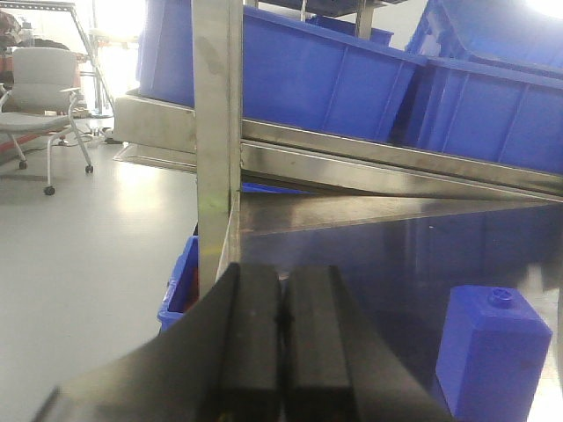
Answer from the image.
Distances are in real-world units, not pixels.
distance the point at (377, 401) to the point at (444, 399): 25.8 cm
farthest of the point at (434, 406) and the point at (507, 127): the point at (507, 127)
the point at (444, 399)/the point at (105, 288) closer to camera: the point at (444, 399)
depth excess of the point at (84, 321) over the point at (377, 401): 145.6 cm
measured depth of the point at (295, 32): 68.7 cm
